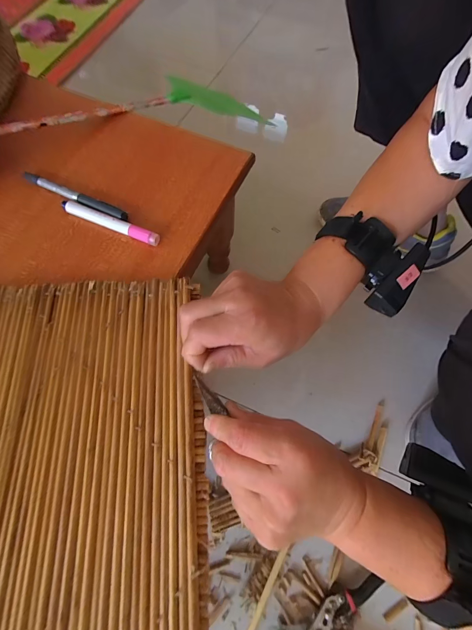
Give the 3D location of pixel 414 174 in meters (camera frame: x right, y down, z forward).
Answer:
(0.153, -0.121, 0.255)

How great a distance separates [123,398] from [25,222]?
22.8cm

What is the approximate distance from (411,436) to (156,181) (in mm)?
508

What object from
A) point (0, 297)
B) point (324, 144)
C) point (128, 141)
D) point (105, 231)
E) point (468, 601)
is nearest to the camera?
point (468, 601)

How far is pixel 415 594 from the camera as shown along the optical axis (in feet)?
0.668

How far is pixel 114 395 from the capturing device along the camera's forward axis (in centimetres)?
24.3

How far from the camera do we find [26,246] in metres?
0.308

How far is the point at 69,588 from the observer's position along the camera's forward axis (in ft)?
0.656

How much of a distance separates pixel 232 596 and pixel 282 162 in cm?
87.4

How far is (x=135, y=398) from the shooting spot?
24.4 centimetres

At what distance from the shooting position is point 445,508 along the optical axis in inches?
9.20

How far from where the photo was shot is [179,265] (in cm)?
30.1

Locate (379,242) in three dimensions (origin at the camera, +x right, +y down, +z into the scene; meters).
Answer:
(0.127, -0.064, 0.262)

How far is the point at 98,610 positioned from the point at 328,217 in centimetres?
61.3

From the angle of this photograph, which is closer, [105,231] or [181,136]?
[105,231]

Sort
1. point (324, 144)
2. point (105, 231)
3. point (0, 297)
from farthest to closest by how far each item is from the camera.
point (324, 144), point (105, 231), point (0, 297)

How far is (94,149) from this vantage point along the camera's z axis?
1.171ft

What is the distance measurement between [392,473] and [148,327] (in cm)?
42.5

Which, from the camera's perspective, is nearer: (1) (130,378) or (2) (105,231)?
(1) (130,378)

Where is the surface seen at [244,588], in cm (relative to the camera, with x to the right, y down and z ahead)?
(1.1, 35.6, 38.8)

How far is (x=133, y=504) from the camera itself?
0.715 feet

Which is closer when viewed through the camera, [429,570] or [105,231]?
[429,570]

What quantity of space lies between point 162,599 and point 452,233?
615 millimetres
